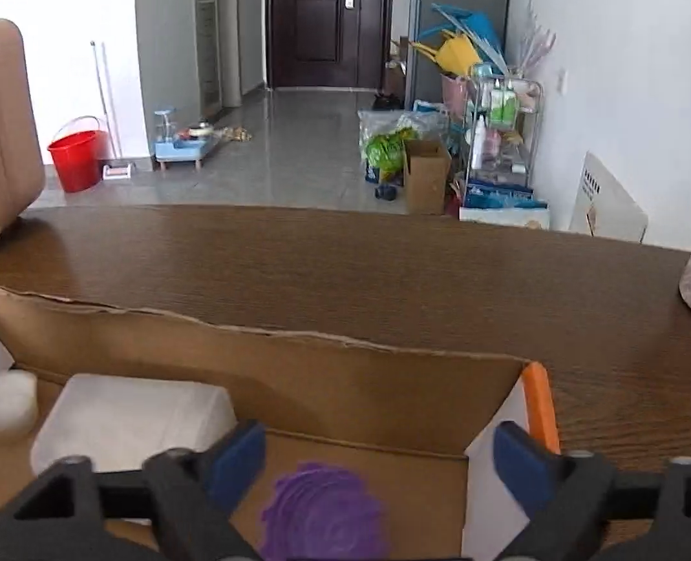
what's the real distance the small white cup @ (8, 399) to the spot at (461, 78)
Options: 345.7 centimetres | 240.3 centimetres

240.3 centimetres

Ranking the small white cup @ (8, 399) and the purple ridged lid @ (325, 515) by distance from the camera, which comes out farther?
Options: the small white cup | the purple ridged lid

the small white cup

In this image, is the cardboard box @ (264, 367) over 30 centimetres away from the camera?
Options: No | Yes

No

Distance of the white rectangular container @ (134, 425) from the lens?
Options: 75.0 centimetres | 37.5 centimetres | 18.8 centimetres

18.8 centimetres

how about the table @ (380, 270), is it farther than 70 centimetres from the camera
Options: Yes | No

No

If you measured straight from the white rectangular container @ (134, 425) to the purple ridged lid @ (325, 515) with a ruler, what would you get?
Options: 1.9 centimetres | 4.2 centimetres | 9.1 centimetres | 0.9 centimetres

9.1 centimetres

